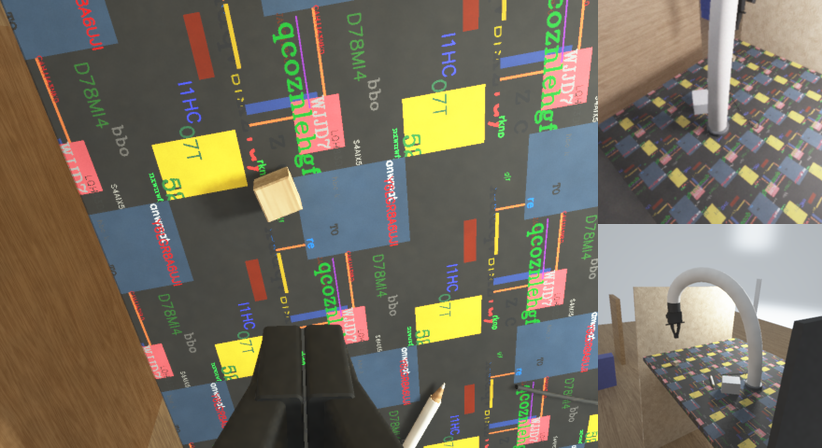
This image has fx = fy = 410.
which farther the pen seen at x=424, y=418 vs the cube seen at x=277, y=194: The pen
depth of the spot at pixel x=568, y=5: 249 mm
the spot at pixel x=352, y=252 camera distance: 306 mm
